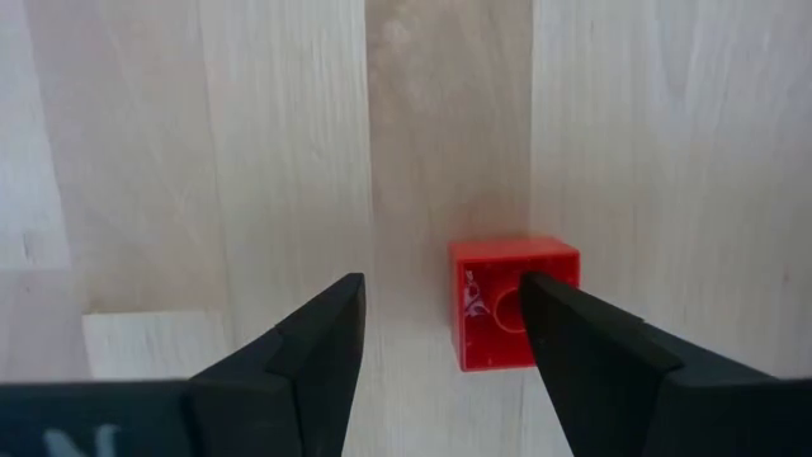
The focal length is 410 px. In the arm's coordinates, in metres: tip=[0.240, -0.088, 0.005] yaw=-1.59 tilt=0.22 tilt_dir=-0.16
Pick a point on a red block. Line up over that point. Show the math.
Red block: at (515, 302)
Where the gripper would land: (435, 276)
Error right in the picture ≈ 0.021 m
Error up in the picture ≈ -0.005 m
Picture right, in the arm's axes = (cos(yaw), sin(yaw)) = (cos(-1.59), sin(-1.59)) = (-0.019, -1.000)
Picture up, in the arm's axes = (-sin(yaw), cos(yaw)) = (1.000, -0.019)
Move = error right × picture right + error up × picture up = 0.021 × (-0.019, -1.000) + (-0.005) × (1.000, -0.019) = (-0.005, -0.021) m
Target = tip + move = (0.240, -0.088) + (-0.005, -0.021) = (0.235, -0.109) m
Length of the move = √((-0.005)² + (-0.021)²) = 0.022 m
Lined up already (within 0.02 m)? 0.022 ≥ 0.02, so no
